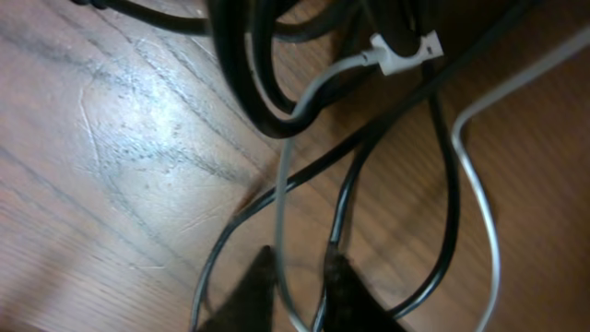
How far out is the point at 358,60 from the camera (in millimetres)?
120

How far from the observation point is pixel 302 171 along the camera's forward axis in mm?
147

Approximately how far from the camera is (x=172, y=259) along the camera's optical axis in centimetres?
17.0

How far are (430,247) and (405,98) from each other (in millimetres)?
91

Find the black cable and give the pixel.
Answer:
[346, 199]

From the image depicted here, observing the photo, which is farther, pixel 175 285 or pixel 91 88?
pixel 175 285

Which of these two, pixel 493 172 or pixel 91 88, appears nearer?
pixel 91 88

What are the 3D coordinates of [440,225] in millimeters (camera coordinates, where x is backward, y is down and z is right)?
(-164, 34, 82)

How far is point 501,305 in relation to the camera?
19.4cm

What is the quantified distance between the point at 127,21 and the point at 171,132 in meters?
0.047

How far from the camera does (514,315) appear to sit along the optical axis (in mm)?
199

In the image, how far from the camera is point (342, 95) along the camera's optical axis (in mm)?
130

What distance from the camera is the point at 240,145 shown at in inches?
5.54

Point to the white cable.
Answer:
(280, 184)

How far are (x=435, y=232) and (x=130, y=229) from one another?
0.550 ft

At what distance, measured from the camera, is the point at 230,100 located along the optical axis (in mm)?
132

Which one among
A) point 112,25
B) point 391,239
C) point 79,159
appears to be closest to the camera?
point 112,25

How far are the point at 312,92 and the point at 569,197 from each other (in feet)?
0.495

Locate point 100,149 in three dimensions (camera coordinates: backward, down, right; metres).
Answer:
(-0.141, -0.007, -0.091)
